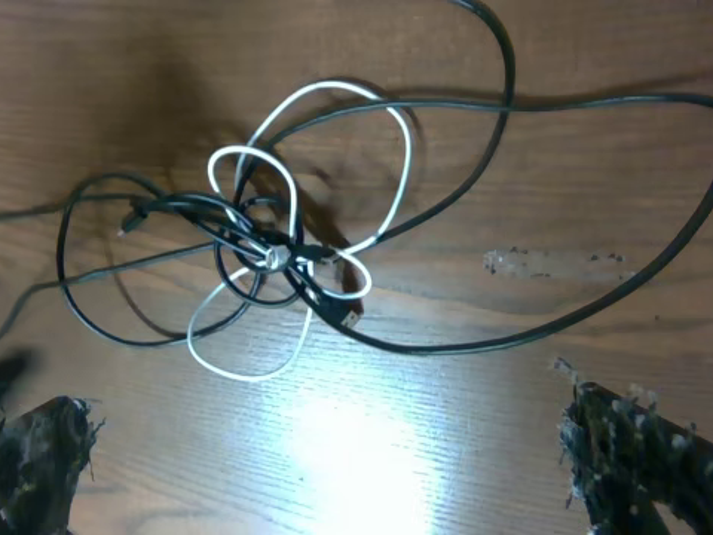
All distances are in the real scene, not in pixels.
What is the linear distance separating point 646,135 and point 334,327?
0.207m

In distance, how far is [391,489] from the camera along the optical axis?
0.337 meters

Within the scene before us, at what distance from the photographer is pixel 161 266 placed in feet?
1.144

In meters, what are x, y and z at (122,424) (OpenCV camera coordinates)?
(-0.195, 0.131, 0.384)

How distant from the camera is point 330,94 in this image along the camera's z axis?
0.983 ft

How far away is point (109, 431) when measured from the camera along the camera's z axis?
389 millimetres

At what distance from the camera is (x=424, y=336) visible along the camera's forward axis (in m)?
0.313

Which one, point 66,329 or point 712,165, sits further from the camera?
point 66,329

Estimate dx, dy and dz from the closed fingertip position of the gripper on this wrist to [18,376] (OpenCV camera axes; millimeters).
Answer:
(-138, 13, 101)

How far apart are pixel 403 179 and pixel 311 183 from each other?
0.195 feet

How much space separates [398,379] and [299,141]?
168 millimetres

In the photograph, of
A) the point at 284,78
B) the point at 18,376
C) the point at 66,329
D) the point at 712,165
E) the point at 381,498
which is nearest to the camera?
the point at 18,376

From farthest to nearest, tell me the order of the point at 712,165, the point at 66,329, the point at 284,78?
the point at 66,329 → the point at 284,78 → the point at 712,165

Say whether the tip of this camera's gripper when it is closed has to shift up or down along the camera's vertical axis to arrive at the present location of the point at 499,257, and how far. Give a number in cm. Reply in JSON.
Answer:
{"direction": "up", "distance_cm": 4.0}

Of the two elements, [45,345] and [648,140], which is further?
[45,345]

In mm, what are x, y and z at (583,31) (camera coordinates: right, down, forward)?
(119, -125, 265)

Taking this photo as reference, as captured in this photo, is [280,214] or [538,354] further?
[280,214]

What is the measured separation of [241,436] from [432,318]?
172 mm

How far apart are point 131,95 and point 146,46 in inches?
1.39

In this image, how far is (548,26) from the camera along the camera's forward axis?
0.268m

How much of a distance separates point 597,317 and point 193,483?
31.8 centimetres

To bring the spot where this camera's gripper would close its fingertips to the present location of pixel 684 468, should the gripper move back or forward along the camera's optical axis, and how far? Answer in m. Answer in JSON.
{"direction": "back", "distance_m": 0.022}

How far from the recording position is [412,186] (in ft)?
0.978

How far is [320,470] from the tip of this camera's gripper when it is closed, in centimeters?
27.7

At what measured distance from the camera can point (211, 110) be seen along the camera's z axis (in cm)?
31.9

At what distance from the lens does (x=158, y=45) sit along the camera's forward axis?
0.319 m

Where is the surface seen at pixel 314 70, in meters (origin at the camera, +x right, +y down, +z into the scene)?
(-0.027, -0.123, 0.299)
